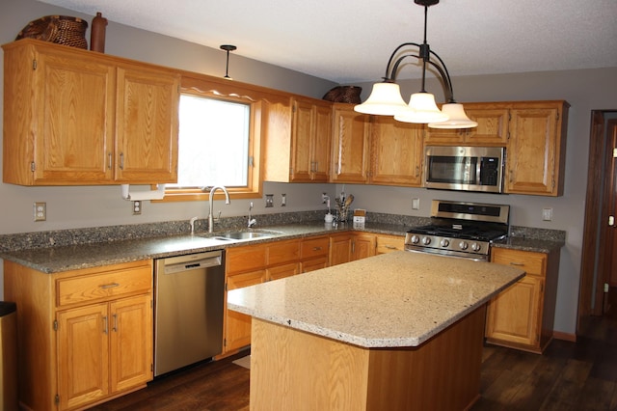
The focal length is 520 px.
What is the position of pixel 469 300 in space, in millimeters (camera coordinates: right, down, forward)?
(735, 432, 2359)

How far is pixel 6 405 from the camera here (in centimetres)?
279

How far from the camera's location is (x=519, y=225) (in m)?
4.92

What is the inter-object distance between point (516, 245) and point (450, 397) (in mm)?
1882

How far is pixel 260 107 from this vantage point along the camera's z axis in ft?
16.0

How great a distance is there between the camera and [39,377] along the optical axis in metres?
2.88

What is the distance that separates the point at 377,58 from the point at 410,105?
204 centimetres

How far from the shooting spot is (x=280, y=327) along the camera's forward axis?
2.28m

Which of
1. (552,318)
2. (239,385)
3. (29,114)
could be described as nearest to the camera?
(29,114)

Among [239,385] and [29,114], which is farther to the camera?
[239,385]

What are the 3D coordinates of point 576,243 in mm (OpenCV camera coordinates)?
(2407, 341, 4645)

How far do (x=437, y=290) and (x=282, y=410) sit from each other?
918 mm

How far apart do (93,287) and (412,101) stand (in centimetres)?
202

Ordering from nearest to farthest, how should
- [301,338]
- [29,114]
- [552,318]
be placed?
[301,338], [29,114], [552,318]

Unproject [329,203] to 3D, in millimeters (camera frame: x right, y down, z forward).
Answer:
(236, -27, 5910)

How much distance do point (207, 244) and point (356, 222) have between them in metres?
2.21

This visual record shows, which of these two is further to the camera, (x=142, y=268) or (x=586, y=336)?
(x=586, y=336)

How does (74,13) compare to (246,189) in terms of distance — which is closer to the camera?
(74,13)

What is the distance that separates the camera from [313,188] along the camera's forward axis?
224 inches

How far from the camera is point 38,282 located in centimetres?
283

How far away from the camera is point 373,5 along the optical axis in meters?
2.99

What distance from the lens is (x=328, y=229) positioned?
16.3 ft

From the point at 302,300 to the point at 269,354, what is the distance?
30cm
